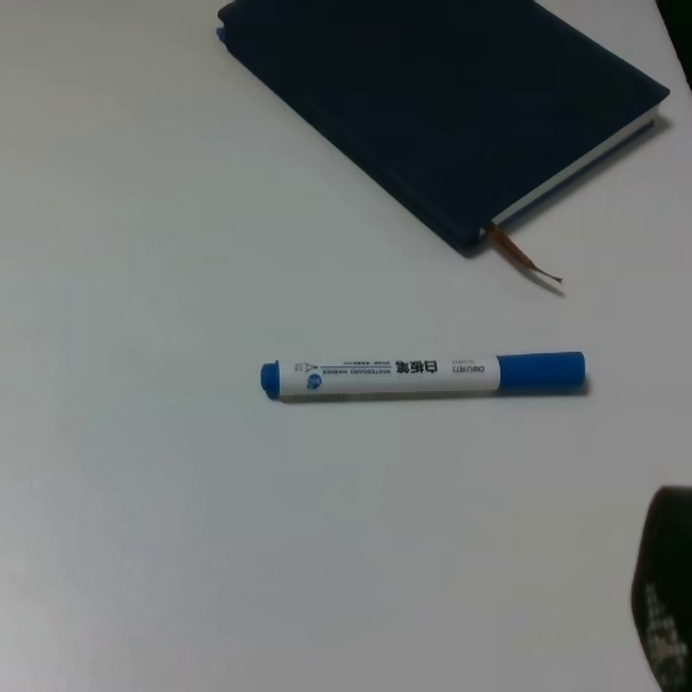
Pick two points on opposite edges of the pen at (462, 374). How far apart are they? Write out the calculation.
True size ≈ 14.2 cm
Opposite edges: (261, 381), (584, 371)
Size in pixels = √((584 − 261)² + (381 − 371)²) = 323 px
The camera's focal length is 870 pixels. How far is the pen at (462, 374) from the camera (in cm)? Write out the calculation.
Depth = focal length × true size ÷ size in pixels = 870 × 14.2 ÷ 323 = 38.2 cm
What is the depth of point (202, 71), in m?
0.511
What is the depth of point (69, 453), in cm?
37.6
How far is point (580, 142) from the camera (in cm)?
45.7
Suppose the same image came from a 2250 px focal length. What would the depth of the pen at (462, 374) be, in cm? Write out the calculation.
Depth = focal length × true size ÷ size in pixels = 2250 × 14.2 ÷ 323 = 98.9 cm
